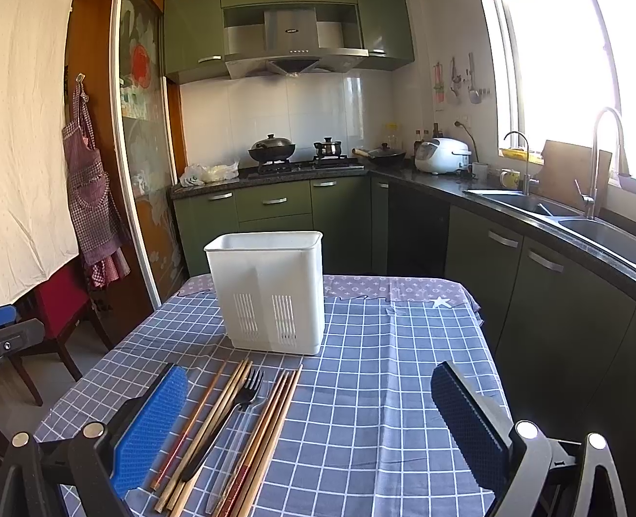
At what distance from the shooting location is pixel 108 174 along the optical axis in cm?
107.7

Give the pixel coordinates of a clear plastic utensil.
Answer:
[235, 443]

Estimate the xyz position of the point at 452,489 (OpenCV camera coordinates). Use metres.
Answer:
(0.127, 0.206, 0.191)

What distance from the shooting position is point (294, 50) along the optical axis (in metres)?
1.582

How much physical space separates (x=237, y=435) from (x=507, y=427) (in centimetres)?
29.0

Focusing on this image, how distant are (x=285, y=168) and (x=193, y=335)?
1697 millimetres

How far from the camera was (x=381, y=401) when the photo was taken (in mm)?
307

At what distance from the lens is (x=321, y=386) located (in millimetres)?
340

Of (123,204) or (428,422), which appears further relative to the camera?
(123,204)

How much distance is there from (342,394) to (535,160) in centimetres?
140.6

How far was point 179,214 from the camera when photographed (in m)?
1.746

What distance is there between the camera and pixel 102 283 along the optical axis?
1229 mm

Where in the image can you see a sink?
[574, 223]

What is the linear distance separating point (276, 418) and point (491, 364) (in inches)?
11.35

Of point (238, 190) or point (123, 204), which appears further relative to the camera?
point (238, 190)

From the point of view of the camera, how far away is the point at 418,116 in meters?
1.950

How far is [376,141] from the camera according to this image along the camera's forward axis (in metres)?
2.341

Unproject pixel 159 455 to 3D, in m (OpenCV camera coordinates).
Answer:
(-0.170, 0.208, 0.236)

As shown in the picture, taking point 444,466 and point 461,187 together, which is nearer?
point 444,466
